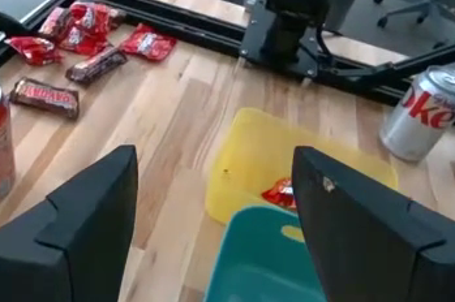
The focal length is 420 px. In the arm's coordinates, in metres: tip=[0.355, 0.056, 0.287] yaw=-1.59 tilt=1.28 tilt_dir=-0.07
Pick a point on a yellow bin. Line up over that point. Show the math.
Yellow bin: at (252, 164)
Going straight down, the gripper lands: below the picture
Gap right in the picture ≈ 0.123 m
Gap up in the picture ≈ 0.286 m
Picture right, in the arm's axes = (cos(yaw), sin(yaw)) = (cos(-1.59), sin(-1.59)) = (-0.019, -1.000)
Picture up, in the arm's axes = (-sin(yaw), cos(yaw)) = (1.000, -0.019)
Move = gap right × picture right + gap up × picture up = 0.123 × (-0.019, -1.000) + 0.286 × (1.000, -0.019) = (0.284, -0.128) m
New position = tip + move = (0.355, 0.056) + (0.284, -0.128) = (0.639, -0.072) m
Length of the move = √(0.284² + (-0.128)²) = 0.312 m
Lined up already (within 0.02 m)? 0.312 ≥ 0.02, so no
